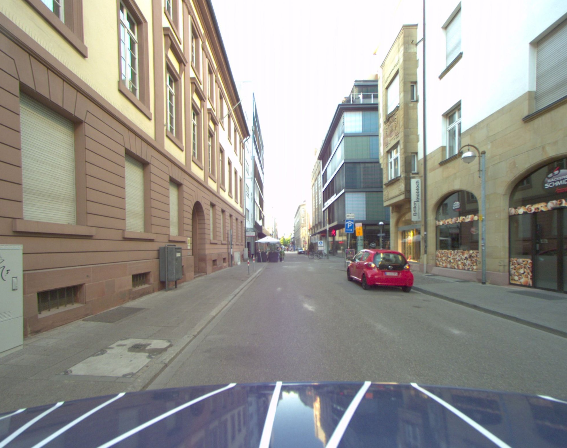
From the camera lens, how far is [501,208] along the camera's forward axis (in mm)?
8806

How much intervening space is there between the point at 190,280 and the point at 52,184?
22.5 feet

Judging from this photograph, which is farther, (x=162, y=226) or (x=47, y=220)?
(x=162, y=226)

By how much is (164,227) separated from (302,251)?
4909 centimetres

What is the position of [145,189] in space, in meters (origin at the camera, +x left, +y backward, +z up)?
(4.21, -8.09, 1.00)

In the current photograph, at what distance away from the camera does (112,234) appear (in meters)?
6.28

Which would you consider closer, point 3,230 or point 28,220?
point 3,230

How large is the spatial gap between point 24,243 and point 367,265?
28.5 feet

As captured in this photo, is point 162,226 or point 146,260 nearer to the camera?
point 146,260

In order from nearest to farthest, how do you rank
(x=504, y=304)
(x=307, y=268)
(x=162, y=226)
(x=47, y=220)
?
(x=47, y=220), (x=504, y=304), (x=162, y=226), (x=307, y=268)

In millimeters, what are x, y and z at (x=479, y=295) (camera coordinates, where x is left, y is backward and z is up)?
(-6107, -8036, -2238)

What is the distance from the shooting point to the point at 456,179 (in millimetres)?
11065

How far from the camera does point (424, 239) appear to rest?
13426 millimetres

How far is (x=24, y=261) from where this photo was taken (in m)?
4.08

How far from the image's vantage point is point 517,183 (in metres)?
8.31

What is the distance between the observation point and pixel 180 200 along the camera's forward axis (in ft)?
35.5

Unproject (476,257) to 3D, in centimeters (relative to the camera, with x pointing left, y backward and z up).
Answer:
(-741, -1010, -133)

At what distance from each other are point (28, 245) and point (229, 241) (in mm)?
15601

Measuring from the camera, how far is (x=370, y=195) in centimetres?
2959

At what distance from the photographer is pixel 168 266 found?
829cm

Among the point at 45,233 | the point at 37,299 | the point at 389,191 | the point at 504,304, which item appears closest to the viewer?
the point at 37,299

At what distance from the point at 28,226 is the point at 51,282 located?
3.39ft

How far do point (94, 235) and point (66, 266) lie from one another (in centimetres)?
98
